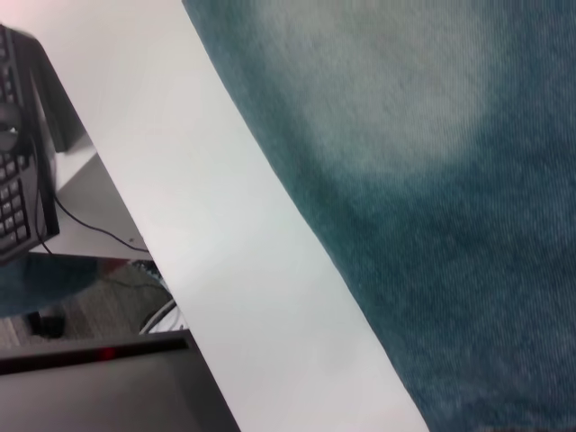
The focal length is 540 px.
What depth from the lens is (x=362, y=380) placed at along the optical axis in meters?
0.23

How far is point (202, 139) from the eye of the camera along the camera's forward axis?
28.6 centimetres

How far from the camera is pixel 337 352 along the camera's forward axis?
0.24 metres

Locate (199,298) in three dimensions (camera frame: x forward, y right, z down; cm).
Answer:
(27.6, -4.8, 4.1)

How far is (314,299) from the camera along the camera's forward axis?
24.4cm

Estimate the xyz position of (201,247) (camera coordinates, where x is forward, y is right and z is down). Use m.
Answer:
(0.280, -0.048, 0.016)

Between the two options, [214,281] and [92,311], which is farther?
[92,311]

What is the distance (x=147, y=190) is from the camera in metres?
0.30

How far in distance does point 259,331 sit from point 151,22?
0.18 metres

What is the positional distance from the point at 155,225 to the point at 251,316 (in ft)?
0.26

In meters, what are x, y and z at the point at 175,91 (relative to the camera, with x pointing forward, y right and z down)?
(0.297, -0.064, -0.068)

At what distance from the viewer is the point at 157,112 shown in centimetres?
30.3

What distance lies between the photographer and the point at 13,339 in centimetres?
144.5

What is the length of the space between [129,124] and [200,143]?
0.176 feet

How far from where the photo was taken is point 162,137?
0.983 ft

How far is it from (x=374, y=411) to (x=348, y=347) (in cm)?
2.7

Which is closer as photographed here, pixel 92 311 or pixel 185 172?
pixel 185 172

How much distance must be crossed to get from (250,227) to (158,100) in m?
0.10

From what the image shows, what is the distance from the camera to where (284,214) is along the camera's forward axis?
0.26 metres

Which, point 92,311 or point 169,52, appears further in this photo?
point 92,311

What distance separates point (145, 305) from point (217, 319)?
3.658 ft
